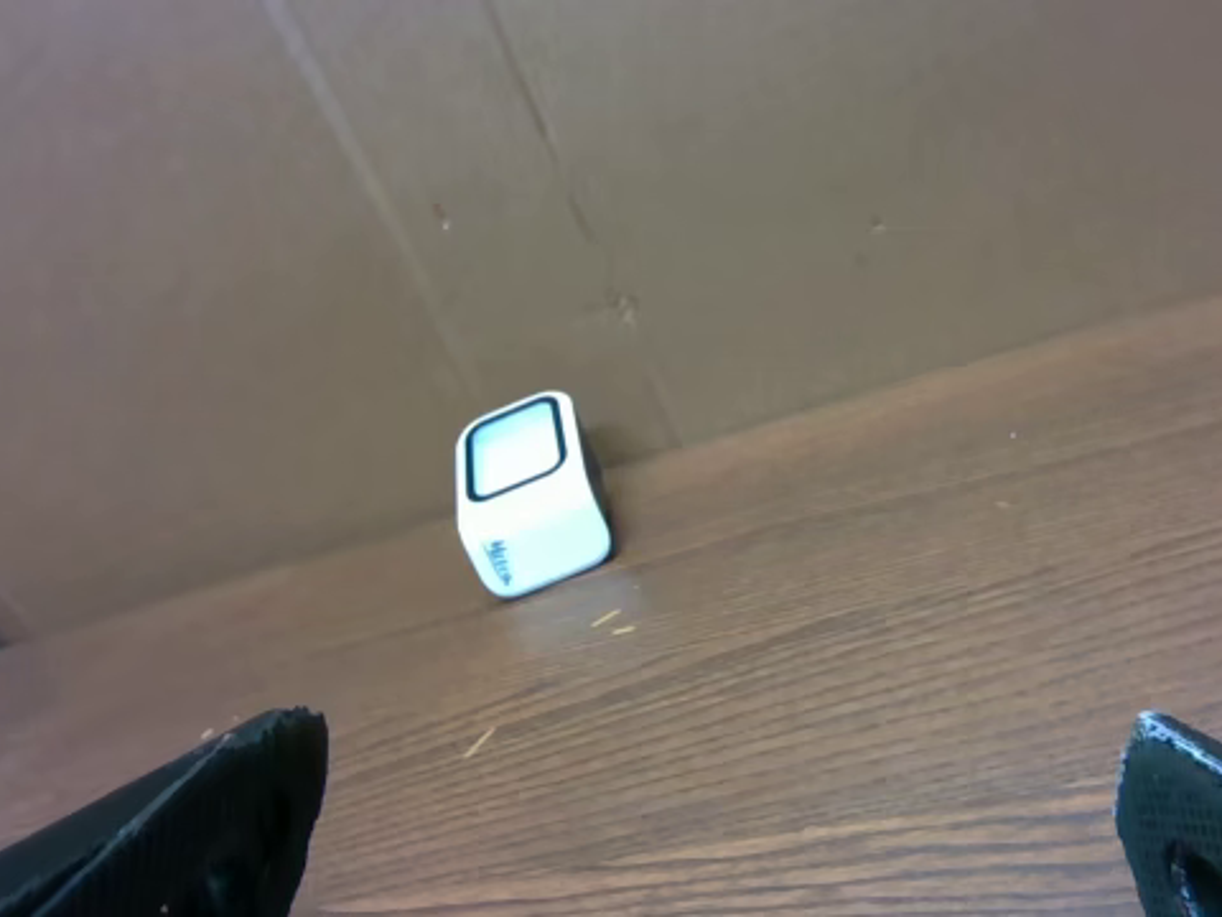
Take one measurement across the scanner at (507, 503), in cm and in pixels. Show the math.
Real size ≈ 9.5 cm
Edges: (456, 522), (595, 472)
Size in the image = √((595 - 456)² + (522 - 472)²) = 148 px
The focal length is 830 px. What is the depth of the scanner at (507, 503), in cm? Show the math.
Distance from the camera = focal length × real size / size in the image = 830 × 9.5 / 148 = 53.3 cm
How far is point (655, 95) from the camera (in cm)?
55.6
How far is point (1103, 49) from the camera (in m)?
0.514
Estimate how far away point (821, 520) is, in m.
0.491
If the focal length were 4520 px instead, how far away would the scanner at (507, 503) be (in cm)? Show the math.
Distance from the camera = focal length × real size / size in the image = 4520 × 9.5 / 148 = 290.1 cm
